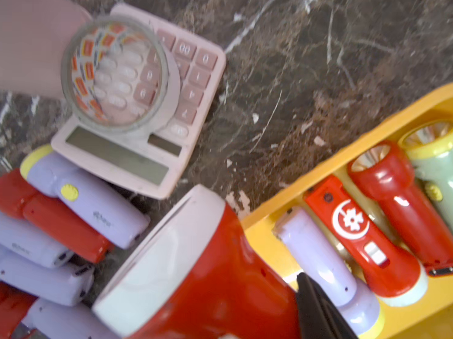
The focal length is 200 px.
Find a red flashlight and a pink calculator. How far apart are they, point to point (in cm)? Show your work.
Red flashlight: pixel (380, 171), depth ≈ 15.8 cm
Pink calculator: pixel (143, 72), depth ≈ 16.9 cm
Gap across the image ≈ 20.3 cm
Depth gap = 16.9 - 15.8 = 1.1 cm
Total distance = √(gap across the image² + depth gap²) = √(20.3² + 1.1²) = 20.3 cm
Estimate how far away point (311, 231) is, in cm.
17.6
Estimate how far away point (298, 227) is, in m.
0.173
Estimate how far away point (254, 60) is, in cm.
19.7
